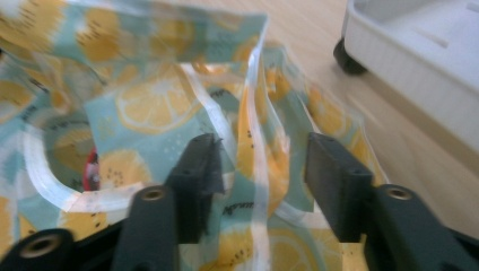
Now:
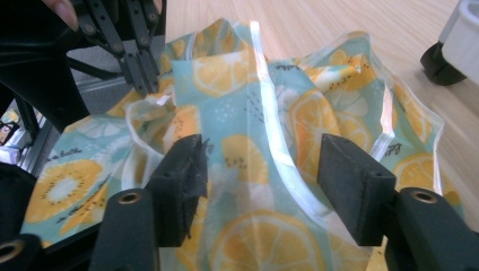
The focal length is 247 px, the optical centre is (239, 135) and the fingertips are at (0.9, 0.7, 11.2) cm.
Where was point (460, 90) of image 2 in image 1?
[370, 79]
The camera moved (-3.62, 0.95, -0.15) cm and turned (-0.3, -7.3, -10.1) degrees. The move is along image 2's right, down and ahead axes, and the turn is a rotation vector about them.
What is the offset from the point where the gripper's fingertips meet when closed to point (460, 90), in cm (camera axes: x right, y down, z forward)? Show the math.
In image 1: (370, 79)
Lens distortion: small
Without the rotation = (370, 79) rotated by (0.3, 7.3, 10.1) degrees = (422, 102)
Shift in x = 422 − 460 = -38 px
Pixels from centre = 422 − 239 = 183 px
Depth = (focal length × move right − pixels from centre × move ahead) / shift = (247 × (-3.62) − 183 × (-0.15)) / (-38) = (-894.14 − (-27.45)) / (-38) = -866.69 / (-38) = 22.8 cm
Right of the camera ≈ 20.7 cm
Down from the camera ≈ -4.2 cm
From the fingertips = (right, down, depth) − fingertips = (20.7, -4.2, 22.8) − (0.9, 0.7, 11.2) = (19.8, -4.9, 11.6) cm
Between the fingers? no
